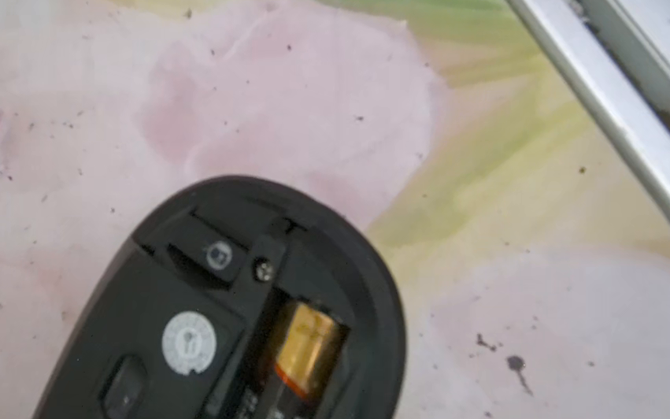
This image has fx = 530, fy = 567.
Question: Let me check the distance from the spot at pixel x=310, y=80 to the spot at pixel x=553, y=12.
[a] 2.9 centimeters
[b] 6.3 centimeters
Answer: [b] 6.3 centimeters

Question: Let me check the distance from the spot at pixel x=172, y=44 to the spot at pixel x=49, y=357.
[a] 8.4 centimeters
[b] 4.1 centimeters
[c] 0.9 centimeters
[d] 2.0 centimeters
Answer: [a] 8.4 centimeters

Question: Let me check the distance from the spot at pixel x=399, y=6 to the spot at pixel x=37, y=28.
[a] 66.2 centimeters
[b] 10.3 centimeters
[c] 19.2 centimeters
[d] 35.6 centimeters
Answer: [b] 10.3 centimeters

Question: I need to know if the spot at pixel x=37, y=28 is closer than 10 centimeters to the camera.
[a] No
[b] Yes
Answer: [a] No

